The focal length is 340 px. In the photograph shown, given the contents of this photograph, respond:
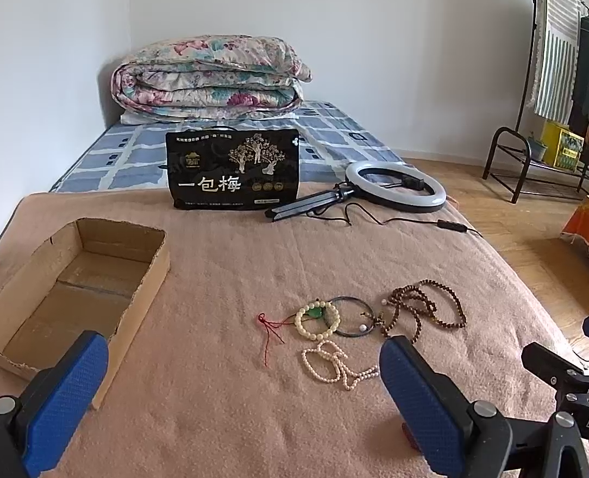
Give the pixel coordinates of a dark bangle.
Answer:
[352,316]

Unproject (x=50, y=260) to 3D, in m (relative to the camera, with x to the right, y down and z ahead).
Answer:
(-0.344, 0.031, 0.386)

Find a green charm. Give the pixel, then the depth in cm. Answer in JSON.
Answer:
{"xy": [314, 312], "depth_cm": 43.4}

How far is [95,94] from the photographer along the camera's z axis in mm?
947

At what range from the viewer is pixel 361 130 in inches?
50.05

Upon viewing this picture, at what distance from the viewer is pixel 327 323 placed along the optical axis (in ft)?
1.376

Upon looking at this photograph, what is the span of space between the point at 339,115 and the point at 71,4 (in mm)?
1166

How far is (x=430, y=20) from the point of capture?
1538mm

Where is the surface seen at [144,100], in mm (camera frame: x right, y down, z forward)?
(-528, -511, 1053)

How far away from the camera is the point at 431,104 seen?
6.068ft

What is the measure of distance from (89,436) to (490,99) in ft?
8.308

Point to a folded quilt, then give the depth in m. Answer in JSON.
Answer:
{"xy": [210, 81], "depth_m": 1.113}

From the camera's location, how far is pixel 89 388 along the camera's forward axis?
0.084m

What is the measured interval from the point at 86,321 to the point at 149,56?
1.008m

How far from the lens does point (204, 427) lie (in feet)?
0.924

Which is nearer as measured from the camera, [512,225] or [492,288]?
[492,288]

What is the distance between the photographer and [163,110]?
1.107m

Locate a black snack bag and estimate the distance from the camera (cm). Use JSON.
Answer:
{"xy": [234, 176], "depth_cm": 58.9}

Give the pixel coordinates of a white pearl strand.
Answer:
(334, 366)

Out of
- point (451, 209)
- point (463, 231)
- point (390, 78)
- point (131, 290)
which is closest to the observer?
point (131, 290)

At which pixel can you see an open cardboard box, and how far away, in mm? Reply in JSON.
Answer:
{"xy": [76, 290], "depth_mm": 388}

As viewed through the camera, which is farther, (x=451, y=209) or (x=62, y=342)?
(x=451, y=209)

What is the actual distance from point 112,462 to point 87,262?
31.3cm
